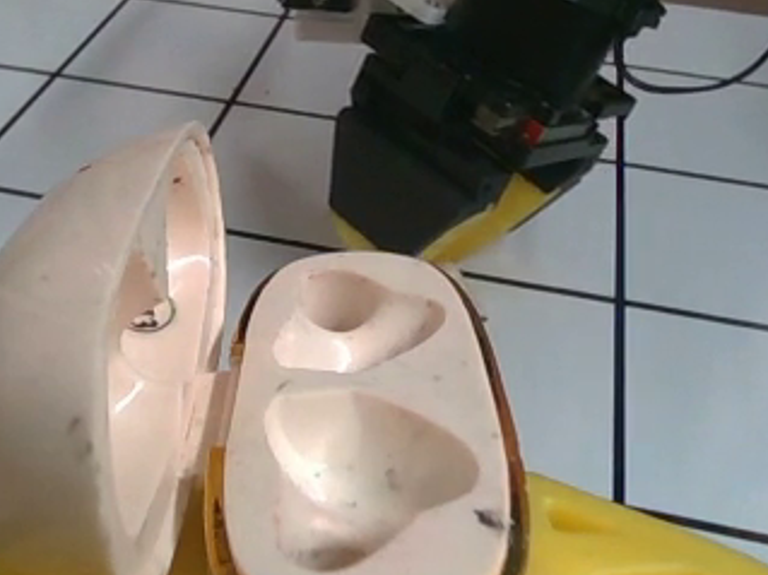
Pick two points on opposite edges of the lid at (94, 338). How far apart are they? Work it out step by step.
True size ≈ 3.6 cm
Opposite edges: (27, 566), (155, 135)
Size in pixels = √((155 − 27)² + (566 − 135)²) = 450 px
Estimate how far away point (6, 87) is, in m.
0.51
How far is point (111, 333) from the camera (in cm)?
6.5
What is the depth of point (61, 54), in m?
0.53
